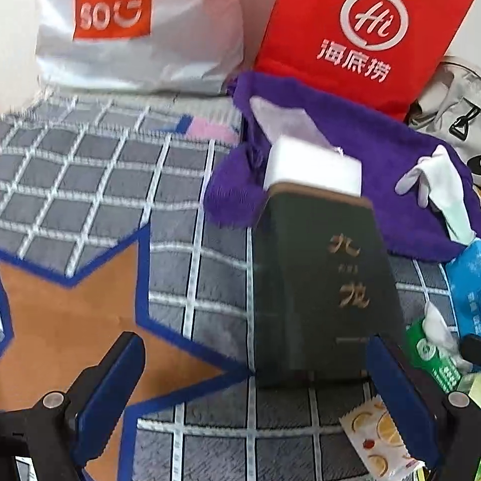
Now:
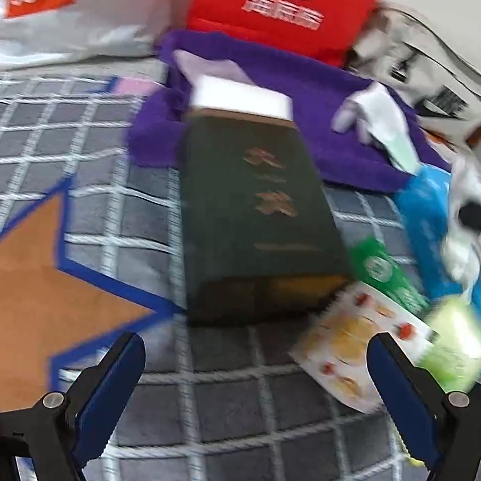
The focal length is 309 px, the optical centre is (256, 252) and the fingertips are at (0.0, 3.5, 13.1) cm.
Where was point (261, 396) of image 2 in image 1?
[312, 451]
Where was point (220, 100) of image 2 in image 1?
[299, 173]
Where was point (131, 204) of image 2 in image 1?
[209, 266]
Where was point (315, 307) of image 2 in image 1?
[367, 377]
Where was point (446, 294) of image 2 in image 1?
out of view
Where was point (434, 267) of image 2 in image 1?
[474, 339]
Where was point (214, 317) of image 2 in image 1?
[280, 380]
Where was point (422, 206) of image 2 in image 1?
[471, 279]
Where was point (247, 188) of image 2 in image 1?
[326, 278]
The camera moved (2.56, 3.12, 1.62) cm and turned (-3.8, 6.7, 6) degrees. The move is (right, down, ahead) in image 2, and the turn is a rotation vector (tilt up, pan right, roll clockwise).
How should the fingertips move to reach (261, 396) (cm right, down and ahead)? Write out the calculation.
In image 1: (312, 451)
Lens distortion: too large to triangulate
Depth by eye ~ 15.7 cm
Right of the camera ~ 0.2 cm
Down from the camera ~ 7.9 cm
From the fingertips = (right, down, depth) - fingertips = (0.2, 7.9, 15.7) - (0.0, 3.5, 13.1) = (0.2, 4.4, 2.6) cm
Would the fingertips close on that exact spot? no
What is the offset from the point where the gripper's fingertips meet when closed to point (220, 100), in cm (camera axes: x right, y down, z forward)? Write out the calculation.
In image 1: (299, 173)
Lens distortion: too large to triangulate
Depth by eye ~ 21.7 cm
Right of the camera ~ -2.8 cm
Down from the camera ~ -11.8 cm
From the fingertips = (right, down, depth) - fingertips = (-2.8, -11.8, 21.7) - (0.0, 3.5, 13.1) = (-2.8, -15.3, 8.6) cm
Would the fingertips close on that exact spot? no
